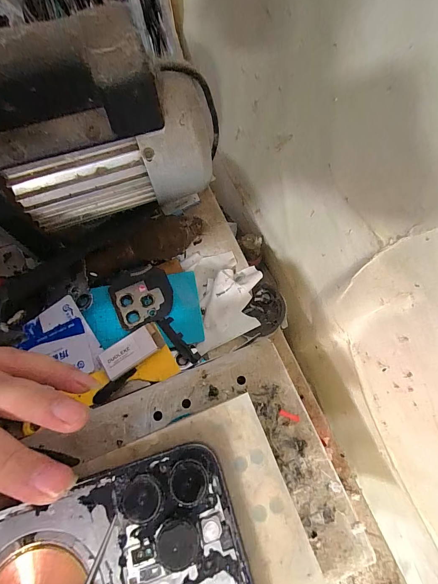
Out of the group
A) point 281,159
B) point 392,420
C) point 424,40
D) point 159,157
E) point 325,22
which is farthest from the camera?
point 281,159

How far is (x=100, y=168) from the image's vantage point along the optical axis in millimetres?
236

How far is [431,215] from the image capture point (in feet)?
0.545

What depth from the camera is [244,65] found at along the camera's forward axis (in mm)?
302

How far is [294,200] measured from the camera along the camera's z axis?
311mm

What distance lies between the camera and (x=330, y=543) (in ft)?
0.534

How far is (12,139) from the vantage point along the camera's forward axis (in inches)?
7.99

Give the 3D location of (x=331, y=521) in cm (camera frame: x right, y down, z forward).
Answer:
(6.3, 12.9, 16.6)

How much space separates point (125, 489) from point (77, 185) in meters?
0.218

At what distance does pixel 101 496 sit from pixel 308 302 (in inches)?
11.00

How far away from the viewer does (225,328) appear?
0.922ft

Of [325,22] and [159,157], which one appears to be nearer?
[325,22]

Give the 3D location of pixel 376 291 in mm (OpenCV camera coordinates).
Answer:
(122, 0, 228)

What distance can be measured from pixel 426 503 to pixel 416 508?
20 mm

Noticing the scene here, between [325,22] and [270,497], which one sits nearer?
[270,497]

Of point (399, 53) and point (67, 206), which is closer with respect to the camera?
point (399, 53)

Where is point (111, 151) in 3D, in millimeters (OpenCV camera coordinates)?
(-83, -109, 229)

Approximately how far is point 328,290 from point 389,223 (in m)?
0.106

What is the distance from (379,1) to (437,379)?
0.227 m

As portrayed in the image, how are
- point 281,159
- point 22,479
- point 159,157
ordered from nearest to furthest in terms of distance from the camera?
point 22,479
point 159,157
point 281,159

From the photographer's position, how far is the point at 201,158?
0.248m

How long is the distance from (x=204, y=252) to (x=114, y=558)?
0.259 m

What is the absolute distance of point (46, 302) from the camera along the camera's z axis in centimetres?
29.1
